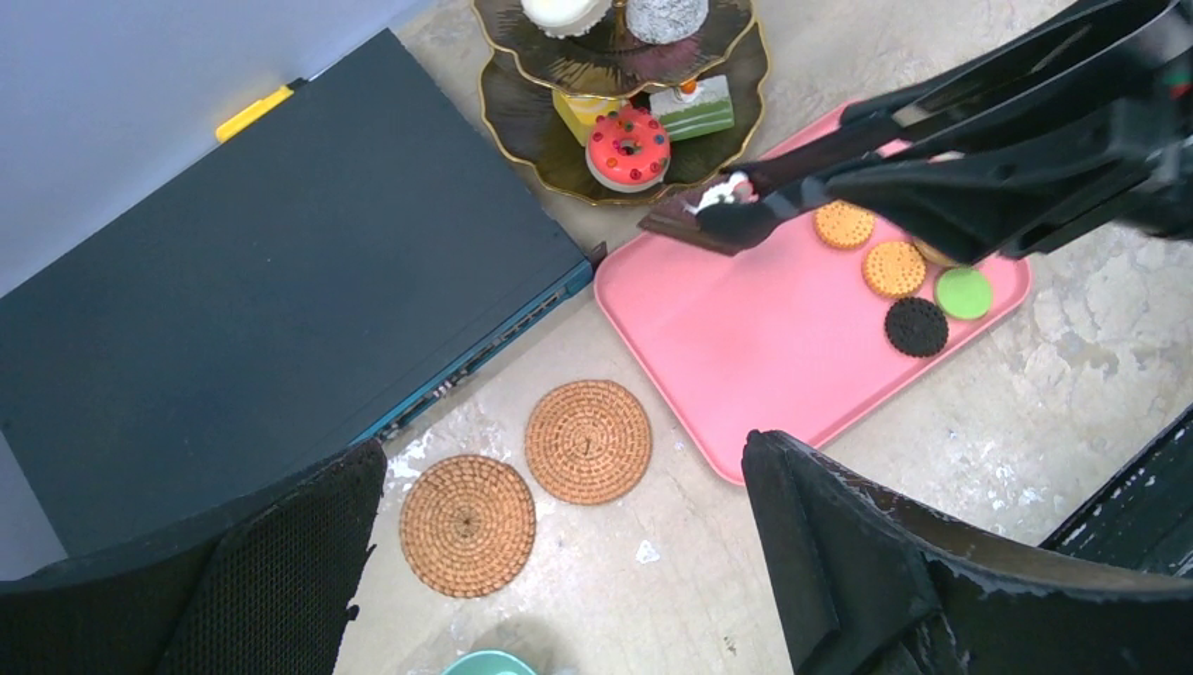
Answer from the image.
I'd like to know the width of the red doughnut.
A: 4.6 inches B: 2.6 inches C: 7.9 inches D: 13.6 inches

B

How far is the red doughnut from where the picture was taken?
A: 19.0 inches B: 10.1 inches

A

